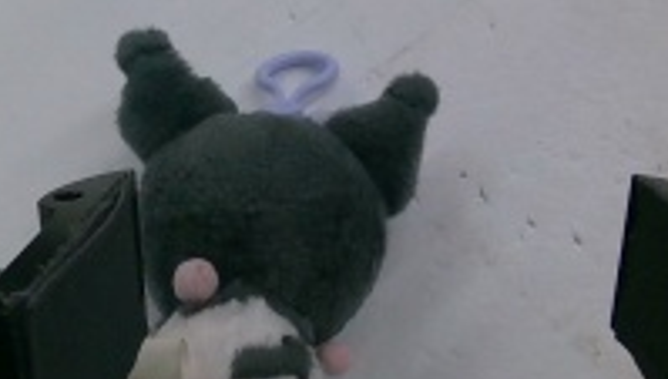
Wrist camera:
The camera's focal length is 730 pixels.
Which one's nearer, point [152, 5] or point [216, 360]?
[A] point [152, 5]
[B] point [216, 360]
Answer: [B]
Using depth, how far is point [401, 65] from point [263, 347]?
[A] 0.399 m
[B] 0.130 m
[C] 0.074 m
[D] 0.228 m
Answer: [B]
camera to point [548, 276] distance pls
[A] 0.214 m
[B] 0.121 m
Answer: [A]
How far is point [317, 88] from me, looking through this camera?
[A] 0.411 m
[B] 0.244 m
Answer: [B]
